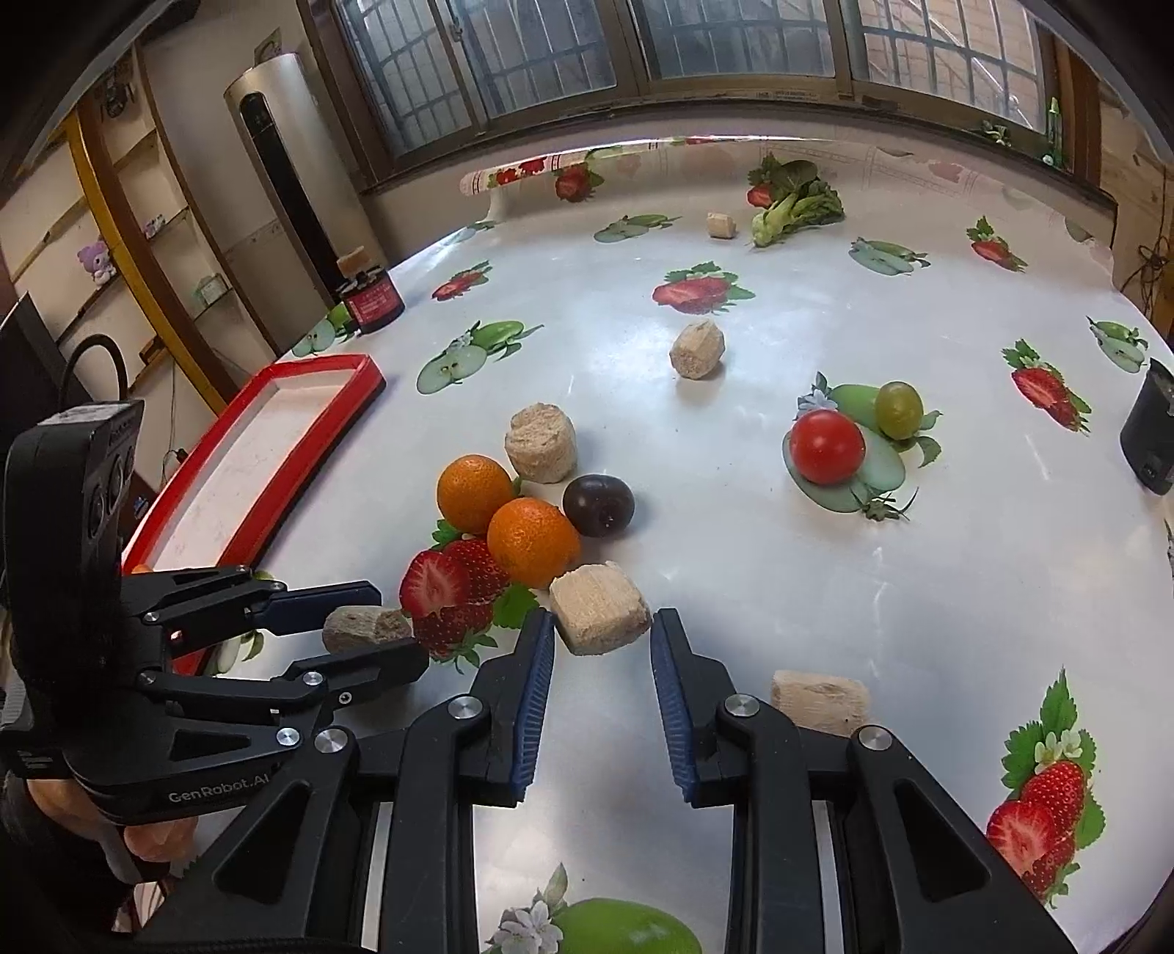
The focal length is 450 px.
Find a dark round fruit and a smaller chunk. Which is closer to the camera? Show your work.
Dark round fruit: at (596, 501), depth ≈ 17.2 cm
Smaller chunk: at (601, 610), depth ≈ 11.6 cm
Depths: 11.6 < 17.2
Closer: smaller chunk
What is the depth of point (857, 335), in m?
0.235
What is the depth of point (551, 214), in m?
0.522
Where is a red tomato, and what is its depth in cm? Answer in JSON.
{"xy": [825, 439], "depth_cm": 16.3}
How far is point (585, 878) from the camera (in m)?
0.108
